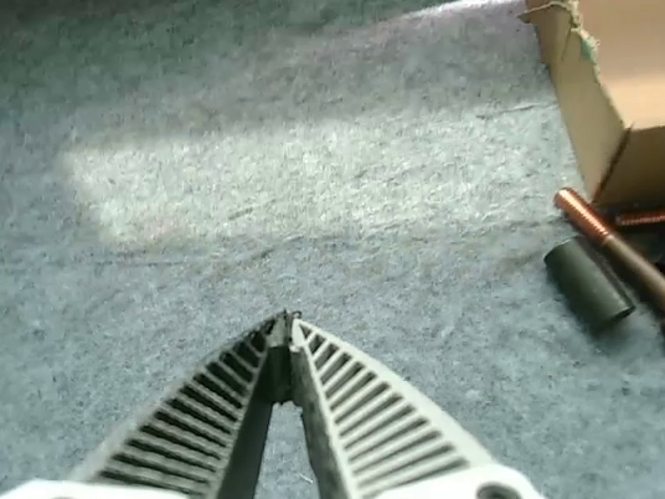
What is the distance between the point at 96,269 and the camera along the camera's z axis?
0.273 metres

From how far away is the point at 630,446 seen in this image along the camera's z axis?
199mm

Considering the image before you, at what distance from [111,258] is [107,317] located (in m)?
0.031

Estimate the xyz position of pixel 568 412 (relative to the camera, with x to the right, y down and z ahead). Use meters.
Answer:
(0.086, 0.059, 0.208)

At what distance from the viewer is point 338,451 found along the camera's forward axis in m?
0.088

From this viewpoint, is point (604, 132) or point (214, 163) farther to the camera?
point (214, 163)

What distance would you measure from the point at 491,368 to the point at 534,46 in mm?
168

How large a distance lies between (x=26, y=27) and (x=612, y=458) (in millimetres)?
411

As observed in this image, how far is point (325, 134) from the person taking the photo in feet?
0.933

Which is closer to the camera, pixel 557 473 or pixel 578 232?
pixel 557 473

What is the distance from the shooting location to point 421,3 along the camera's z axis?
12.38 inches

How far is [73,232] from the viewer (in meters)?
0.286

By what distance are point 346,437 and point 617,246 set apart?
0.572 feet

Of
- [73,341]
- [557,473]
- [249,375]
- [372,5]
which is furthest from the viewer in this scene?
[372,5]

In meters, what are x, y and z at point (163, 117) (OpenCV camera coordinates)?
(-0.094, -0.074, 0.310)

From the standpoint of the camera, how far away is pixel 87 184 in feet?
0.980

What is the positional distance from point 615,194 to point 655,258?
0.030 metres

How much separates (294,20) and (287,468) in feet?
0.799

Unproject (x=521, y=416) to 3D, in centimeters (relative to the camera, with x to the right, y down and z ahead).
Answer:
(7.0, 6.2, 21.0)

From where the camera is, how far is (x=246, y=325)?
0.245 metres

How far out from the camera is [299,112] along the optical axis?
294 mm

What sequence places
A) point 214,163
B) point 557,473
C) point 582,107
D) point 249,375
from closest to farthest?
point 249,375 < point 557,473 < point 582,107 < point 214,163

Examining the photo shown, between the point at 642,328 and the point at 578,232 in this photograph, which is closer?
the point at 642,328
